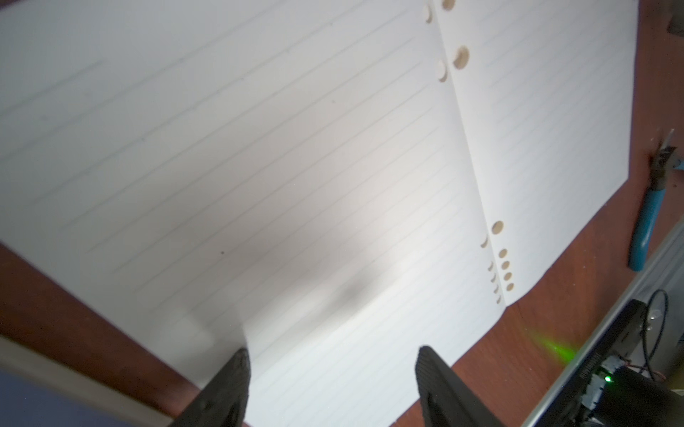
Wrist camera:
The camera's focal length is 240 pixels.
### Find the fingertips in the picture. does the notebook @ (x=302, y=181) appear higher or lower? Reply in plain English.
In the picture, the notebook @ (x=302, y=181) appears higher than the fingertips.

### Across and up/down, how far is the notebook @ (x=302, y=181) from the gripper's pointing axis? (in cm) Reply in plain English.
To center the notebook @ (x=302, y=181) on the tool axis, the gripper moves 1.3 centimetres to the left and 5.9 centimetres up.

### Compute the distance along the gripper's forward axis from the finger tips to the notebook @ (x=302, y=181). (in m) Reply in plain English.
The approach depth from the fingertips to the notebook @ (x=302, y=181) is about 0.021 metres.

